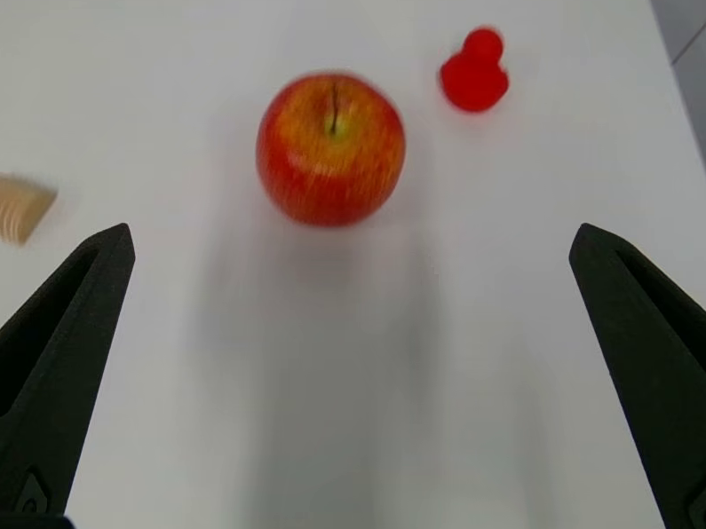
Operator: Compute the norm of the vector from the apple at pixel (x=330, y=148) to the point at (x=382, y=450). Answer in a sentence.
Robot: It's about 149 mm.
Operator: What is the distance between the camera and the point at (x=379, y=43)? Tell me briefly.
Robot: Close to 423 mm.
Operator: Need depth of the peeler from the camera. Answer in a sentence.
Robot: I can't spot any peeler.
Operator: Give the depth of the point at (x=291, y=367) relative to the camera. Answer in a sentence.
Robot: I'd estimate 292 mm.
